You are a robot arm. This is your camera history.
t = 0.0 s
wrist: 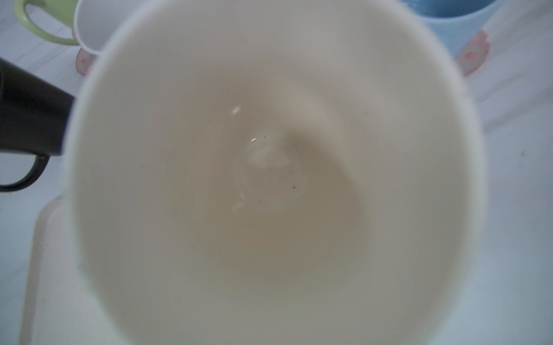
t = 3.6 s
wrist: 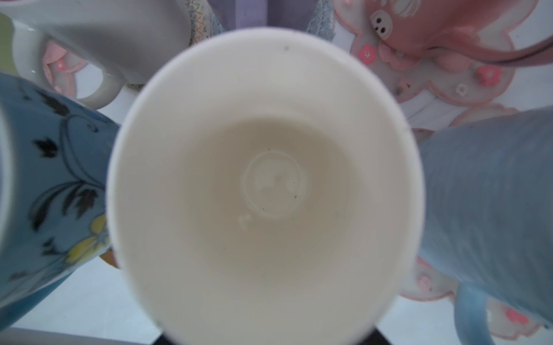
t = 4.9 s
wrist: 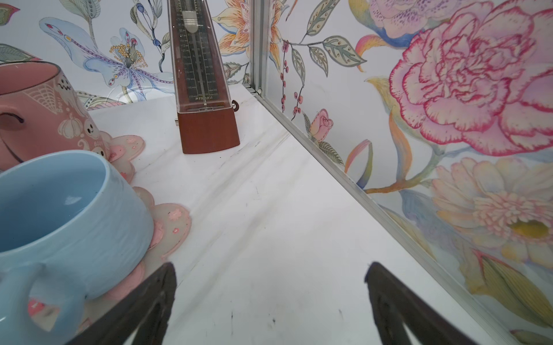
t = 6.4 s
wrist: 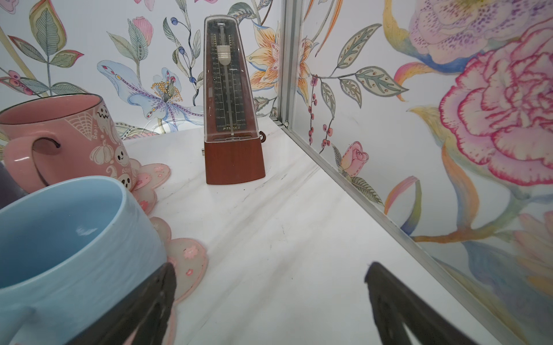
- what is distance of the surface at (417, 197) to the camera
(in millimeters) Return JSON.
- {"estimate_mm": 264}
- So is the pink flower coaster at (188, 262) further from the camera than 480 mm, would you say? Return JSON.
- {"estimate": false}
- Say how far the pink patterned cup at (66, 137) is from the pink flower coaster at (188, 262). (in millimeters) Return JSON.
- {"estimate_mm": 171}
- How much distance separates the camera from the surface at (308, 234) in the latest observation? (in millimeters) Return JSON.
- {"estimate_mm": 231}
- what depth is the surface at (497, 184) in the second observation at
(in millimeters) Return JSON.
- {"estimate_mm": 79}
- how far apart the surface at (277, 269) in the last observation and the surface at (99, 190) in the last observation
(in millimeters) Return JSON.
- {"estimate_mm": 180}
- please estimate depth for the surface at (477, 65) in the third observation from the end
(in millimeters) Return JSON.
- {"estimate_mm": 150}
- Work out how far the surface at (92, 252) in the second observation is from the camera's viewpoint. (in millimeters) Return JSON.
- {"estimate_mm": 77}
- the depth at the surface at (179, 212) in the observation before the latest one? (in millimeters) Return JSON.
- {"estimate_mm": 237}
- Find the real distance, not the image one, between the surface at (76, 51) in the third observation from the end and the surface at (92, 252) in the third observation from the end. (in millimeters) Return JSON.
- {"estimate_mm": 110}
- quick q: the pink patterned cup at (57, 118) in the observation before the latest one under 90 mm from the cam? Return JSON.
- {"estimate": false}
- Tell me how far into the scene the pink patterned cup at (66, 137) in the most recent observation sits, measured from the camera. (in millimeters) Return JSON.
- {"estimate_mm": 193}
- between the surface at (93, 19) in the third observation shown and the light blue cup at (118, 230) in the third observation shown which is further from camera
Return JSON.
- {"estimate": "surface at (93, 19) in the third observation shown"}
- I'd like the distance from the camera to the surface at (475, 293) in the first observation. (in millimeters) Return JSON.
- {"estimate_mm": 173}
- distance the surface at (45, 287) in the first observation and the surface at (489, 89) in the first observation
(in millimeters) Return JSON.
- {"estimate_mm": 563}
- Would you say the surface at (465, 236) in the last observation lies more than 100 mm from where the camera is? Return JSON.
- {"estimate": true}
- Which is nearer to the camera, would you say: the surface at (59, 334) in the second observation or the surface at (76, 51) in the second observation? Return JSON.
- {"estimate": "surface at (76, 51) in the second observation"}
